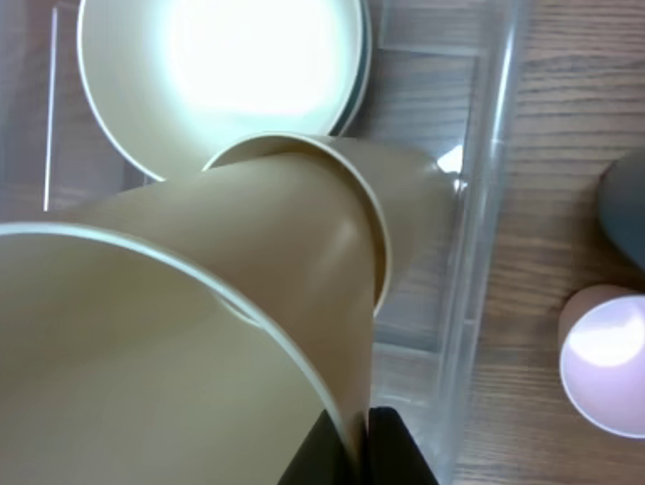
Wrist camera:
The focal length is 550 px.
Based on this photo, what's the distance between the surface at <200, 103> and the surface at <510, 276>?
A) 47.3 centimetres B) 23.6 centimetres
B
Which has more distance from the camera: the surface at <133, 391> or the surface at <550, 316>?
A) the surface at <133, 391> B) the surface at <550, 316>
B
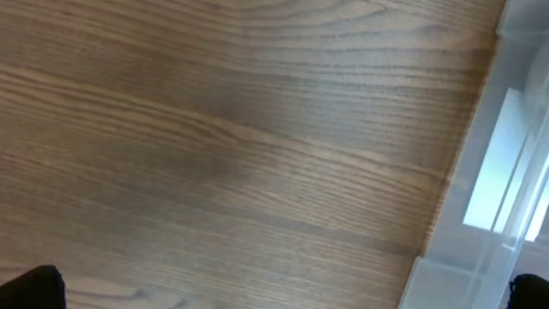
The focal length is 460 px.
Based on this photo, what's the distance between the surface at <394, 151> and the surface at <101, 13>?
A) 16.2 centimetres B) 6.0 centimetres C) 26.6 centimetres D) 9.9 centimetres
C
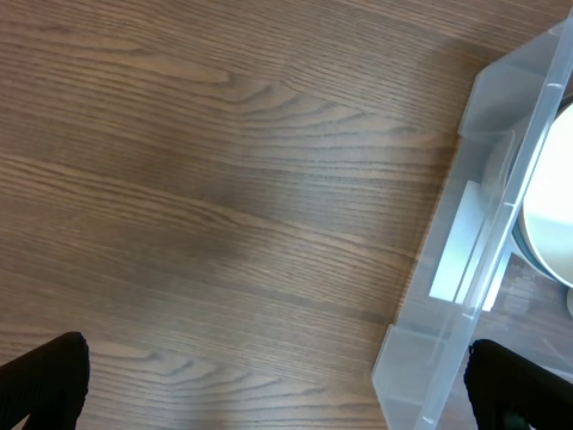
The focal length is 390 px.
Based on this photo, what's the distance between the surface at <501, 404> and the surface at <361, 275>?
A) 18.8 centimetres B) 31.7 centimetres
B
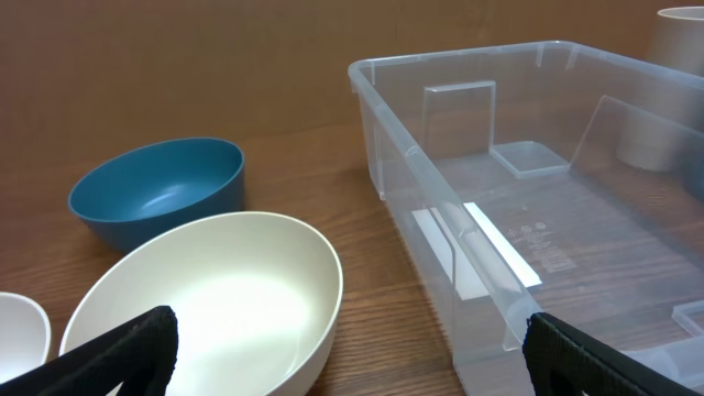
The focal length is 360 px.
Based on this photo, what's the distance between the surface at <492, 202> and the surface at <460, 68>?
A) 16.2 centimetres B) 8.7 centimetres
A
